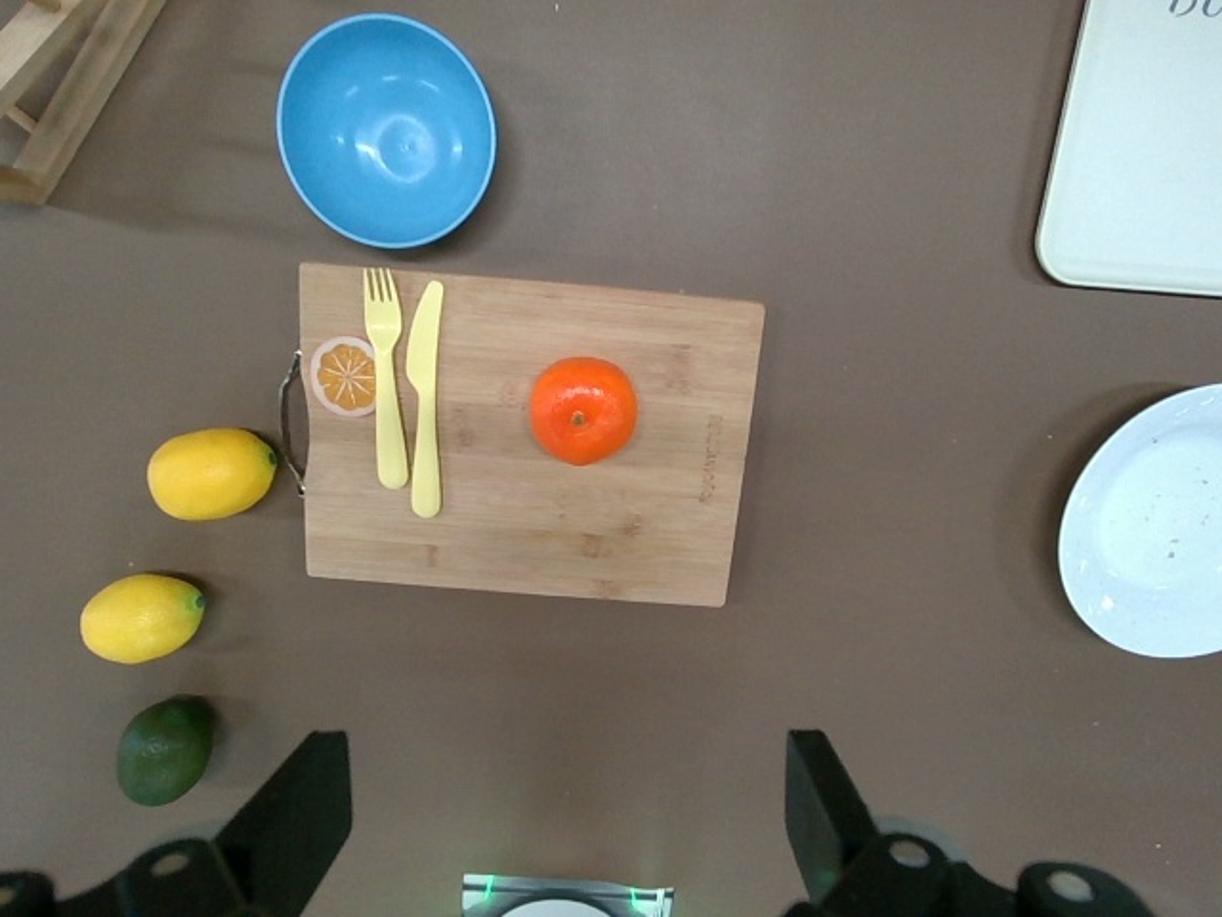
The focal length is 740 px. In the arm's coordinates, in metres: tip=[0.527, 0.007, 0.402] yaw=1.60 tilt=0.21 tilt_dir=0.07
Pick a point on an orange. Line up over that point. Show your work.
Orange: at (583, 400)
Where the gripper would land: (595, 410)
Gap right in the picture ≈ -0.008 m
Gap up in the picture ≈ 0.006 m
Picture right, in the arm's axes = (cos(yaw), sin(yaw)) = (cos(1.60), sin(1.60)) = (-0.029, 1.000)
Picture up, in the arm's axes = (-sin(yaw), cos(yaw)) = (-1.000, -0.029)
Move = gap right · picture right + gap up · picture up = -0.008 · (-0.029, 1.000) + 0.006 · (-1.000, -0.029) = (-0.006, -0.008) m
Goal = tip + move = (0.527, 0.007) + (-0.006, -0.008) = (0.521, -0.001) m
Distance to move = √((-0.006)² + (-0.008)²) = 0.010 m
Lined up before the move (within 0.02 m)? 0.010 < 0.02, so yes
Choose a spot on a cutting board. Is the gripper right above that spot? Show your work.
Cutting board: at (634, 526)
Where the gripper would land: (595, 410)
Gap right in the picture ≈ 0.026 m
Gap up in the picture ≈ -0.105 m
Picture right, in the arm's axes = (cos(yaw), sin(yaw)) = (cos(1.60), sin(1.60)) = (-0.029, 1.000)
Picture up, in the arm's axes = (-sin(yaw), cos(yaw)) = (-1.000, -0.029)
Move = gap right · picture right + gap up · picture up = 0.026 · (-0.029, 1.000) + (-0.105) · (-1.000, -0.029) = (0.104, 0.029) m
Goal = tip + move = (0.527, 0.007) + (0.104, 0.029) = (0.631, 0.036) m
Distance to move = √(0.104² + 0.029²) = 0.108 m
Lined up (within 0.02 m)? 0.108 ≥ 0.02, so no
